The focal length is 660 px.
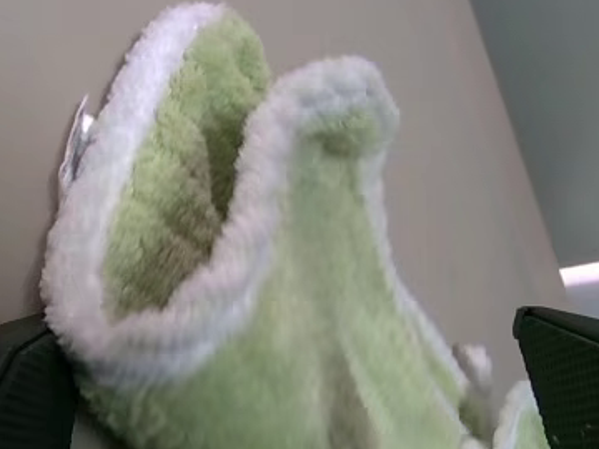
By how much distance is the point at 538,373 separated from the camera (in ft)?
0.330

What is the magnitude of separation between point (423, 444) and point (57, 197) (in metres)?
0.129

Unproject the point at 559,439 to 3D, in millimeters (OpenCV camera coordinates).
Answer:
(37, 31, 94)

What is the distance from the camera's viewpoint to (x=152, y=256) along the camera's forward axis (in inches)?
3.74

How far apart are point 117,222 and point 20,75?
0.027 meters

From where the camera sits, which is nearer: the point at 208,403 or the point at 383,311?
the point at 208,403

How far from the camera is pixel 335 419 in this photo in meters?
0.124

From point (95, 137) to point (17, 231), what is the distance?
2.0 cm

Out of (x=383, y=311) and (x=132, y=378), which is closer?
(x=132, y=378)

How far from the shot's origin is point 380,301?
0.540 feet

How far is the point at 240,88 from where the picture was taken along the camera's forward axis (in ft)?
0.403

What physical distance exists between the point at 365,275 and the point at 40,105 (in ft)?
0.292

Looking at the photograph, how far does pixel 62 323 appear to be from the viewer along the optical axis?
3.15 inches

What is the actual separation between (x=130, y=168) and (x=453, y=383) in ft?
0.501

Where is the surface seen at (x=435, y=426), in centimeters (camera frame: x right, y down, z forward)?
(3.9, 5.9, 19.1)

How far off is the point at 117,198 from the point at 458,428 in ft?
0.493

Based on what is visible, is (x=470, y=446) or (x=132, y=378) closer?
(x=132, y=378)

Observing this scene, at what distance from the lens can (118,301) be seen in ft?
0.289

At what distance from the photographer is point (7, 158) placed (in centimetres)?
9.0

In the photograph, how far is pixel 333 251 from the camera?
148 mm

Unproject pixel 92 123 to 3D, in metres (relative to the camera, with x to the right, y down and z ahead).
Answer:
(-0.033, -0.016, 0.103)
